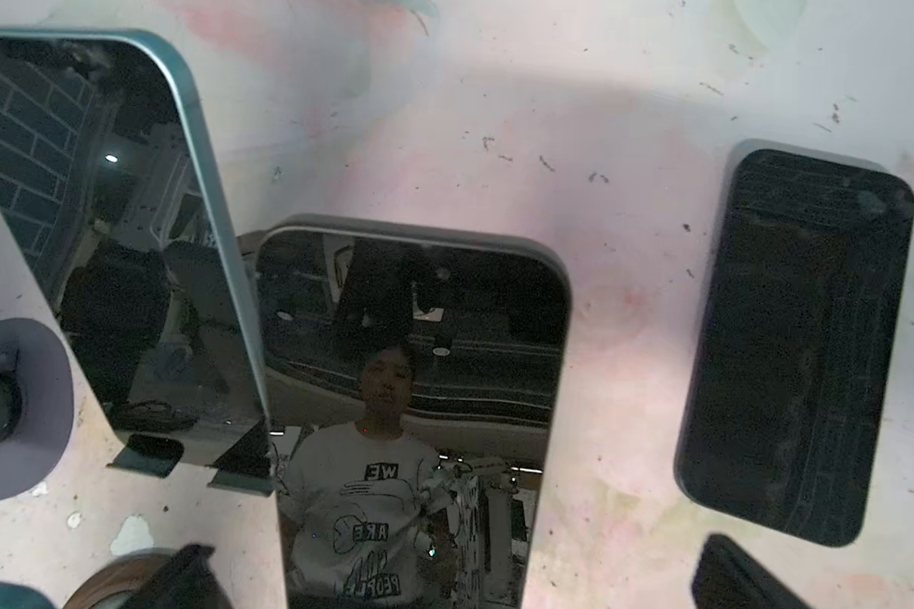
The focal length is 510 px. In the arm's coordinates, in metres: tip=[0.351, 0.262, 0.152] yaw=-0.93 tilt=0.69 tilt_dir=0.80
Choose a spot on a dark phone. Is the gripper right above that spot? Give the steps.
Dark phone: at (418, 421)
Going straight down, the gripper lands at: (462, 514)
Gap right in the image ~ -0.009 m
Gap up in the image ~ 0.023 m
Image right, in the arm's axes = (cos(yaw), sin(yaw)) = (cos(-0.93), sin(-0.93)) = (0.598, -0.802)
Image up, in the arm's axes = (-sin(yaw), cos(yaw)) = (0.802, 0.598)
Move = gap right * image right + gap up * image up = -0.009 * (0.598, -0.802) + 0.023 * (0.802, 0.598) = (0.013, 0.021) m
Goal = tip + move = (0.351, 0.262) + (0.013, 0.021) = (0.364, 0.283) m
Length of the move = sqrt(0.013**2 + 0.021**2) = 0.025 m
Lined up (within 0.02 m)? 0.025 >= 0.02, so no
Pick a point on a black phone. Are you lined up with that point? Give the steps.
Black phone: at (792, 342)
Going straight down, the gripper lands at: (462, 514)
Gap right in the image ~ 0.133 m
Gap up in the image ~ 0.048 m
Image right, in the arm's axes = (cos(yaw), sin(yaw)) = (cos(-0.93), sin(-0.93)) = (0.598, -0.802)
Image up, in the arm's axes = (-sin(yaw), cos(yaw)) = (0.802, 0.598)
Move = gap right * image right + gap up * image up = 0.133 * (0.598, -0.802) + 0.048 * (0.802, 0.598) = (0.118, -0.078) m
Goal = tip + move = (0.351, 0.262) + (0.118, -0.078) = (0.469, 0.184) m
Length of the move = sqrt(0.118**2 + (-0.078)**2) = 0.141 m
Lined up (within 0.02 m)? 0.141 >= 0.02, so no
